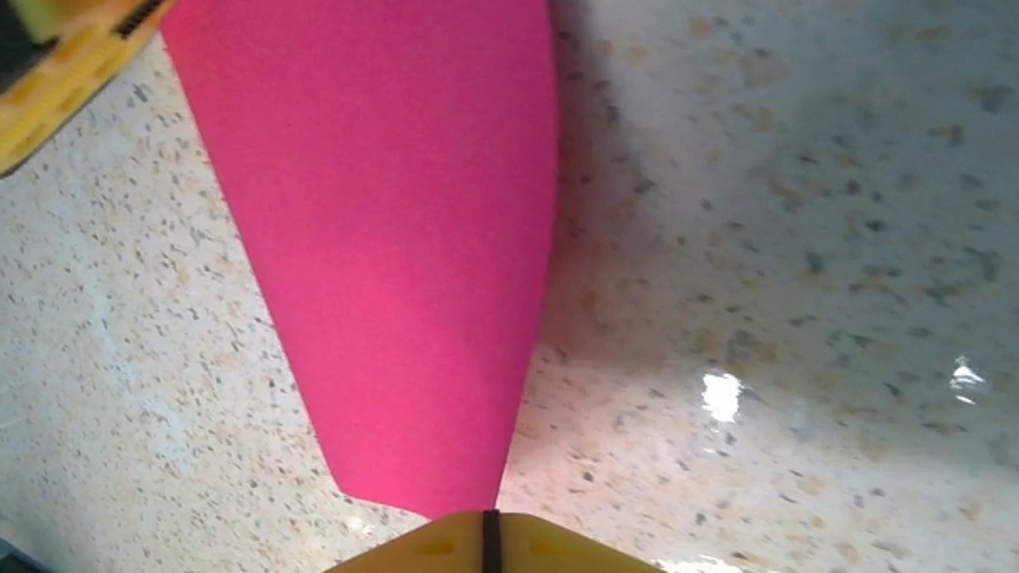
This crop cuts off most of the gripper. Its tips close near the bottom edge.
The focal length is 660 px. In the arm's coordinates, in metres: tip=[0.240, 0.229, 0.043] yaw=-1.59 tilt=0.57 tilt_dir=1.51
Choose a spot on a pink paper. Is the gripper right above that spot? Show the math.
Pink paper: pixel (357, 39)
Going straight down, the gripper lands at: (601, 420)
Error right in the image ≈ -0.047 m
Error up in the image ≈ 0.065 m
Image right, in the arm's axes = (cos(yaw), sin(yaw)) = (cos(-1.59), sin(-1.59)) = (-0.019, -1.000)
Image up, in the arm's axes = (-sin(yaw), cos(yaw)) = (1.000, -0.019)
Move = error right × image right + error up × image up = -0.047 × (-0.019, -1.000) + 0.065 × (1.000, -0.019) = (0.066, 0.046) m
New position = tip + move = (0.240, 0.229) + (0.066, 0.046) = (0.306, 0.275) m
Length of the move = √(0.066² + 0.046²) = 0.080 m
Lined up (within 0.02 m)? 0.080 ≥ 0.02, so no
